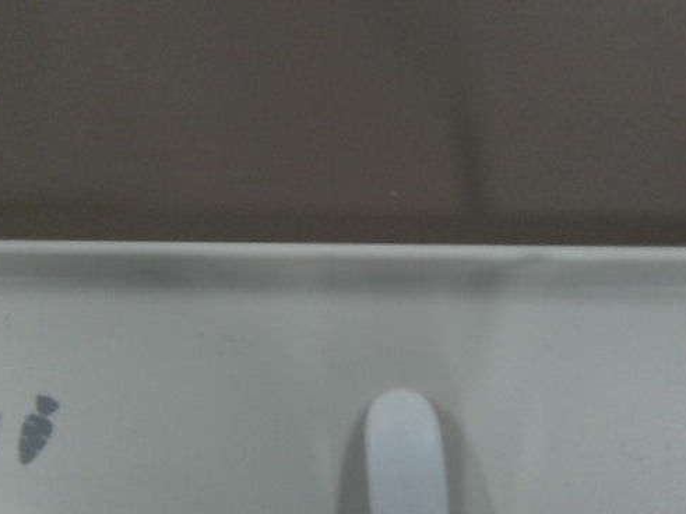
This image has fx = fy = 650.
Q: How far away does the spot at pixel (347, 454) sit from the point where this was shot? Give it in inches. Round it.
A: About 6 in.
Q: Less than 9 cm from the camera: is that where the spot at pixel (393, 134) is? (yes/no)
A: No.
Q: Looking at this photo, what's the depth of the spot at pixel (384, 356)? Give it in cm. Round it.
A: About 16 cm.
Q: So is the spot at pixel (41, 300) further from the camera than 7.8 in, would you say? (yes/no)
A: No.
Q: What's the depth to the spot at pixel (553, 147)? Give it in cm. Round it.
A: About 15 cm.
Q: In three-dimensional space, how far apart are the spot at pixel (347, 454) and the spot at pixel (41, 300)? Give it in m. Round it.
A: About 0.08 m.
